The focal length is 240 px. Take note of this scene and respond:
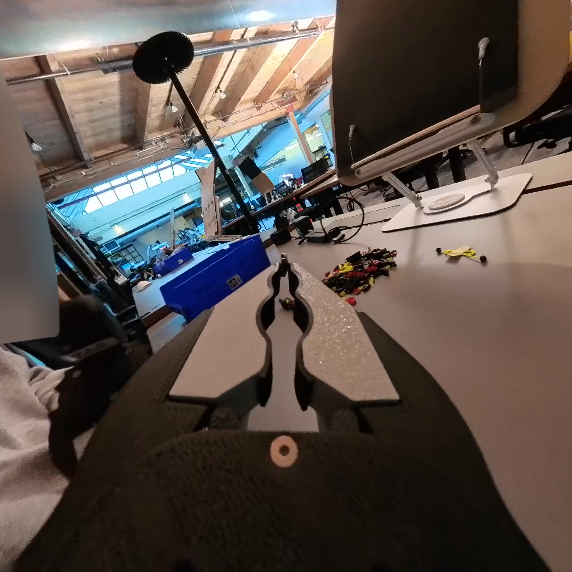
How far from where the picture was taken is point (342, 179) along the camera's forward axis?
1.717 feet

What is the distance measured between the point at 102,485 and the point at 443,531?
6.4 centimetres

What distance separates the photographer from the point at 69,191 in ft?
16.393

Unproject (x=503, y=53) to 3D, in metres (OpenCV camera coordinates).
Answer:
(0.266, -0.284, 0.294)

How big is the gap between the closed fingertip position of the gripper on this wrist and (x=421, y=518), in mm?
126

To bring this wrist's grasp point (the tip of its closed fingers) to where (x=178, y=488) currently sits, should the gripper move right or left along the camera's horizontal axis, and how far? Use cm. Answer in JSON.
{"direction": "left", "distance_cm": 2.0}

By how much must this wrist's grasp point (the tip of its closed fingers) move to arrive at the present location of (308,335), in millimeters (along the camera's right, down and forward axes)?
(8, 32, -69)

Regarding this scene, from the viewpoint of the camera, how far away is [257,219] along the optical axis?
3.595m

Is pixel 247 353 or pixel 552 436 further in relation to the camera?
pixel 552 436

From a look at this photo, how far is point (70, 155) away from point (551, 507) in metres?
7.044

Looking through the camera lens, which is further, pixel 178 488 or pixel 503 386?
pixel 503 386

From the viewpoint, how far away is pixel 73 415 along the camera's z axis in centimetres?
19.5

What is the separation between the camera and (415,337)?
9.43 inches

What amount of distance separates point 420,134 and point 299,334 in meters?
0.364

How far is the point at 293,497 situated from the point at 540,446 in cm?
17.4

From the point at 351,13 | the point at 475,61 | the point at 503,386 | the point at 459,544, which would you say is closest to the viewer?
the point at 459,544

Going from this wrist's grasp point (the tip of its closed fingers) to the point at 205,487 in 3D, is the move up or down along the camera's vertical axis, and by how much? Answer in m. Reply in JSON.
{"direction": "down", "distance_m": 0.052}

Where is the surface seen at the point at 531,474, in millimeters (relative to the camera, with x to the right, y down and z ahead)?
(129, 99, 126)

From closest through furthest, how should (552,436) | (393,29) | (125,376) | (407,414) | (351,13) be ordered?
(407,414) → (552,436) → (125,376) → (393,29) → (351,13)

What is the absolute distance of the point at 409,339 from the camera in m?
0.242

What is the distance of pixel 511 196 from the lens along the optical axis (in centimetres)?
38.8

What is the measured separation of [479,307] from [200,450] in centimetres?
27.7

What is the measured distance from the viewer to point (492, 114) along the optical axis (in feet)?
1.023

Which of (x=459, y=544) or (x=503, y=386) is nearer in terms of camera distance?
(x=459, y=544)

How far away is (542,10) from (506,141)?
2.180m

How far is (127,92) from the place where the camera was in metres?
4.039

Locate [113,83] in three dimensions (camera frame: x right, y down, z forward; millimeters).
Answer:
(-2658, -3122, 3701)
